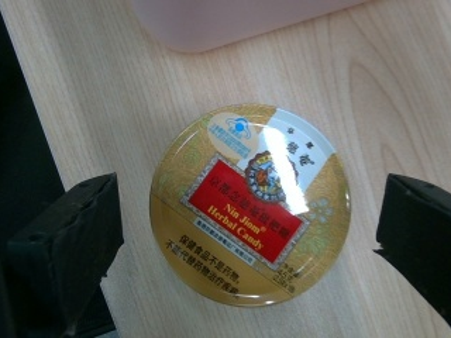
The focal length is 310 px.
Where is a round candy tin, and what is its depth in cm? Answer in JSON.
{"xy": [250, 193], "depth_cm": 10.5}
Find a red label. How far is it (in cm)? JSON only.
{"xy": [258, 221], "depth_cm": 10.5}
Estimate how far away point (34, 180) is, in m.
0.188
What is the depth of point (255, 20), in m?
0.117
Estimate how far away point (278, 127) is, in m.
0.106
